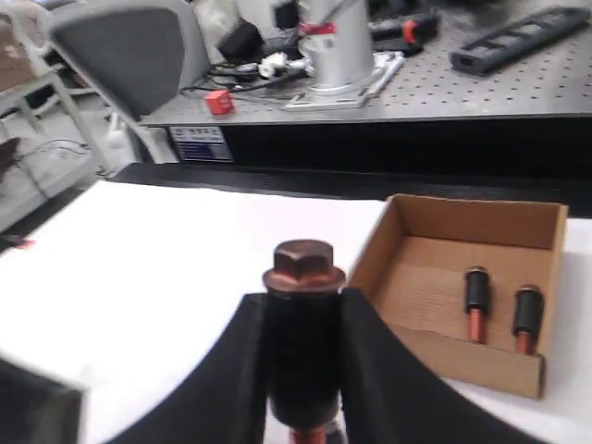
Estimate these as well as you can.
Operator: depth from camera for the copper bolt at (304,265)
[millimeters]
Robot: About 103 millimeters
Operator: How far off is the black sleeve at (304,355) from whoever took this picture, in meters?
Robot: About 0.104 meters
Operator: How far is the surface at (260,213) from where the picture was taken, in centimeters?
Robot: About 65.3 centimeters
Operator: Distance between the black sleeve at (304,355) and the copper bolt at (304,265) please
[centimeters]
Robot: About 2.1 centimeters
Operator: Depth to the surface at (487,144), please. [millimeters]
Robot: About 565 millimeters
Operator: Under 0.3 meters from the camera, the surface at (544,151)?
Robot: Nope
